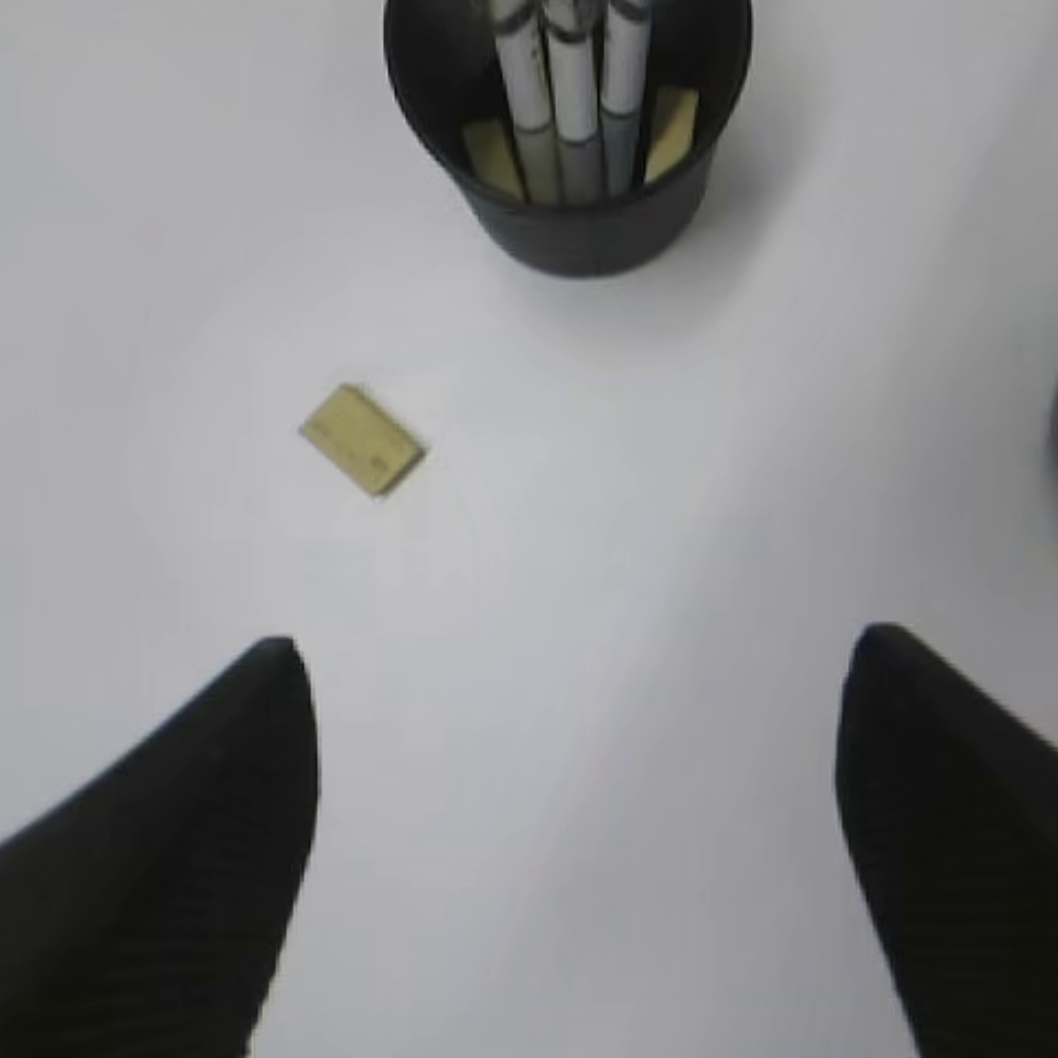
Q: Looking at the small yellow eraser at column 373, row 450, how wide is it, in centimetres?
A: 2.1 cm
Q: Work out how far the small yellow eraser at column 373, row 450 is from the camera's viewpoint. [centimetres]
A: 33.2 cm
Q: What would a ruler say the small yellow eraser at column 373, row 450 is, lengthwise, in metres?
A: 0.033 m
